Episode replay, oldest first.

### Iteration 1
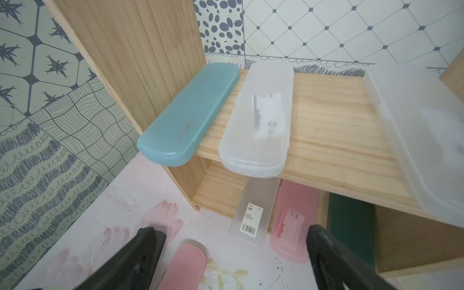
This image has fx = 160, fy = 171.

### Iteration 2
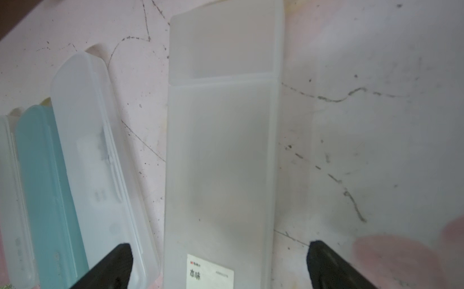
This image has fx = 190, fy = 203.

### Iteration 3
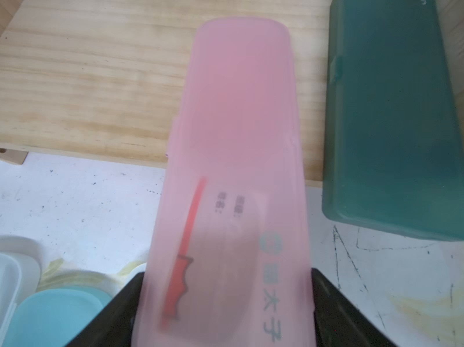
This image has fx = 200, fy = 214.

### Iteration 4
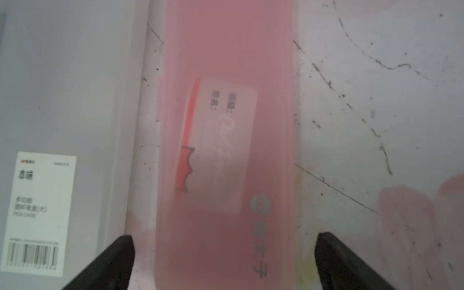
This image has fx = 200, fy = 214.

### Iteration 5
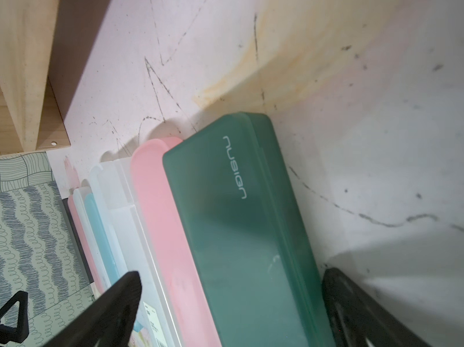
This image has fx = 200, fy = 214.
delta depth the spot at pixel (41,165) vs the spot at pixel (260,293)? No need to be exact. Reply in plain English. Approximately 52 cm.
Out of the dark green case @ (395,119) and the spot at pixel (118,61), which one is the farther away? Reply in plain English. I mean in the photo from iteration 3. The spot at pixel (118,61) is further away.
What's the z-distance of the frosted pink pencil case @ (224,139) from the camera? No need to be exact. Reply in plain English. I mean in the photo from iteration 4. I'd say 11 cm.
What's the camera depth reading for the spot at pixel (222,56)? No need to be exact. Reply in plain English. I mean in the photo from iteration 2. Approximately 13 cm.
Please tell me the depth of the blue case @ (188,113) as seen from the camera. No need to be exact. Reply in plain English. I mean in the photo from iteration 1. Maybe 23 cm.
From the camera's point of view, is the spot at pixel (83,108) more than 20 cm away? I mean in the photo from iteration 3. No.
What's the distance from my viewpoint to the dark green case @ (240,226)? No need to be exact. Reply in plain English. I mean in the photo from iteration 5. The dark green case @ (240,226) sits about 9 cm away.
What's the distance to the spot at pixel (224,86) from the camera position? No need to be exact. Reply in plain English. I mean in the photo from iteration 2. It's about 13 cm away.
